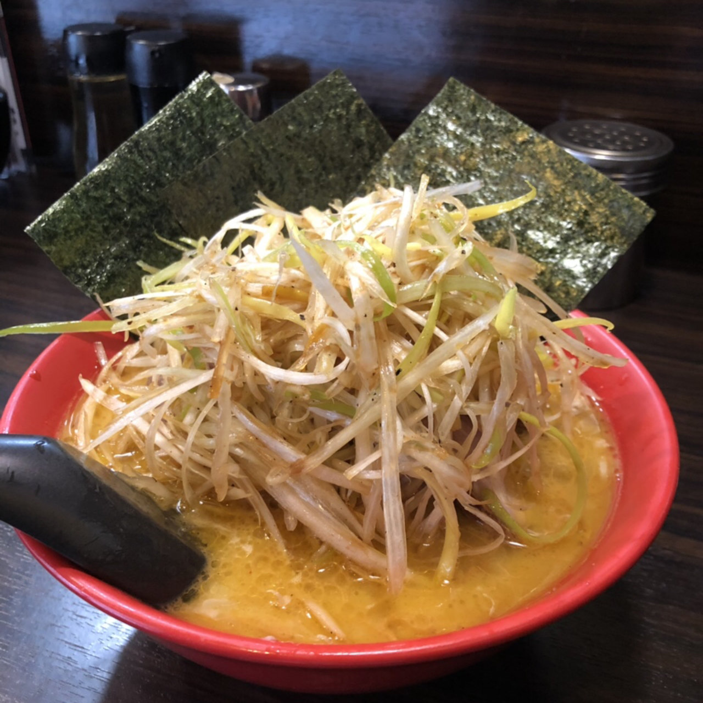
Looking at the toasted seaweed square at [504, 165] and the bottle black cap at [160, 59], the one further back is the bottle black cap.
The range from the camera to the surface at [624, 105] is 18 inches.
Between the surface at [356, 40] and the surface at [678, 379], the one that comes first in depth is the surface at [678, 379].
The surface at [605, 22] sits 17 inches from the camera.
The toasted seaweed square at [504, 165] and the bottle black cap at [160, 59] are 8 inches apart.
